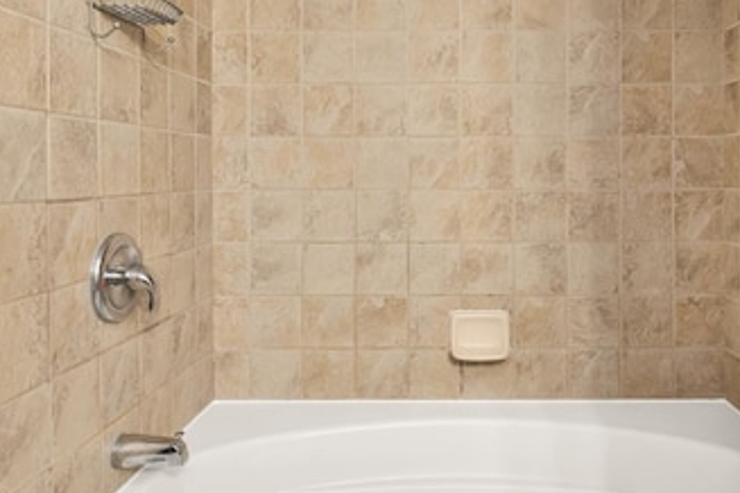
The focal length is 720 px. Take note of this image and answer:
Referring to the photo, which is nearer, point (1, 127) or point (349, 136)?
point (1, 127)

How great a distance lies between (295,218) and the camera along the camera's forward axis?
1.96 metres

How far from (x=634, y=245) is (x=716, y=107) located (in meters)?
0.43

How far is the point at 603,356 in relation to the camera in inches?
74.9

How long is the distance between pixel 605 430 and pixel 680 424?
0.19m

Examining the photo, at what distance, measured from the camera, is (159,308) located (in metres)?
1.63

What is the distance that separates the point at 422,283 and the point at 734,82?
0.97 meters

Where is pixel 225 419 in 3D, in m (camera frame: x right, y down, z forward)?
(-0.35, 0.42, 1.90)

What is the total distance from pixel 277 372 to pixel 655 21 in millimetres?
1376

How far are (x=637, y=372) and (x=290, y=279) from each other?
96cm

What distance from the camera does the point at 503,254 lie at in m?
1.90

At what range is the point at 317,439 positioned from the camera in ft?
5.94

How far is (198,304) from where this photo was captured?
1878 millimetres

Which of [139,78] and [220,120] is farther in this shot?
[220,120]

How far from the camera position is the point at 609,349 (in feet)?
6.23

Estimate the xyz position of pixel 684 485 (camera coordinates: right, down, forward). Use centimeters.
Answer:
(73, 55, 164)

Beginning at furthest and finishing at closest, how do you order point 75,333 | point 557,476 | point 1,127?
1. point 557,476
2. point 75,333
3. point 1,127

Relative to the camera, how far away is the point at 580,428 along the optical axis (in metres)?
1.78

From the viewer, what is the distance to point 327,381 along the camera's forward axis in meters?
1.99

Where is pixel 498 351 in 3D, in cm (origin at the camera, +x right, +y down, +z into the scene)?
(34, 27, 189)

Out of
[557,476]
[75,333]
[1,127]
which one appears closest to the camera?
[1,127]

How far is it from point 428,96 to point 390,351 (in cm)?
69
